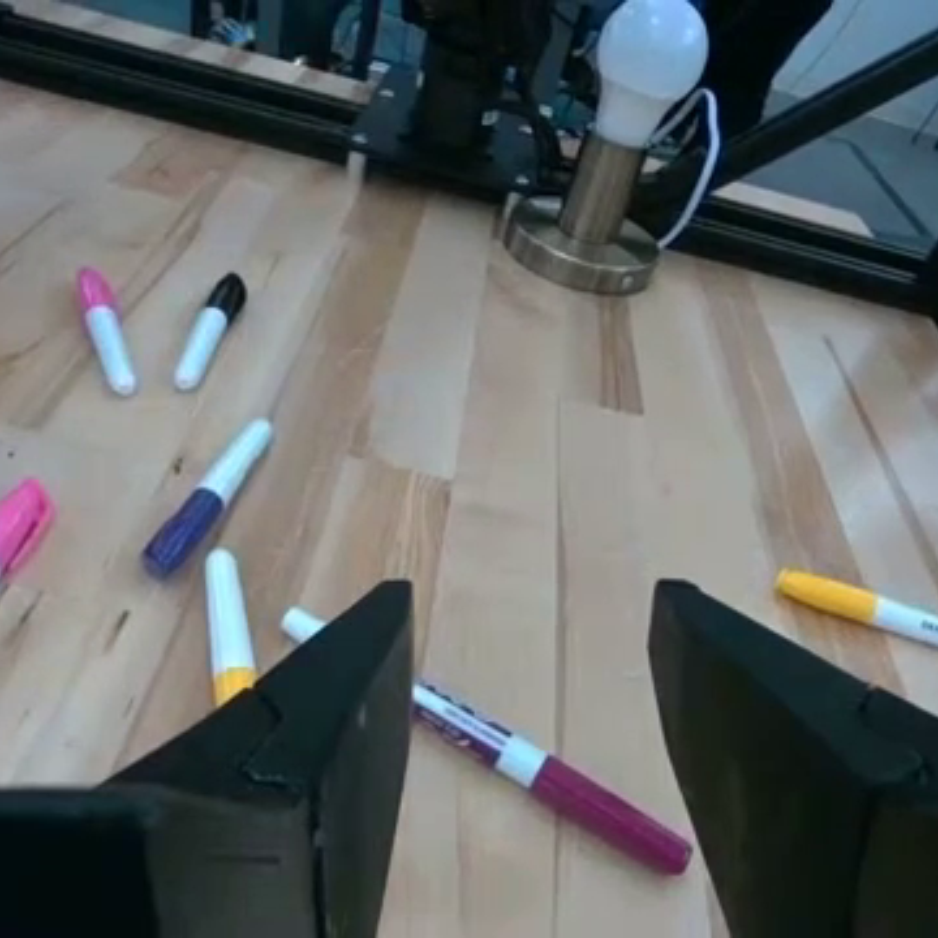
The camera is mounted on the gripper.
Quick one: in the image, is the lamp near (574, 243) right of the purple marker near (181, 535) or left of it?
right

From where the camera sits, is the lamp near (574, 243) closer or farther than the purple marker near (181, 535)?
farther

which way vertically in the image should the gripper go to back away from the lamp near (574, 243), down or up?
down

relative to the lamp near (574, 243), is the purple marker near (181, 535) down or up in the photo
down

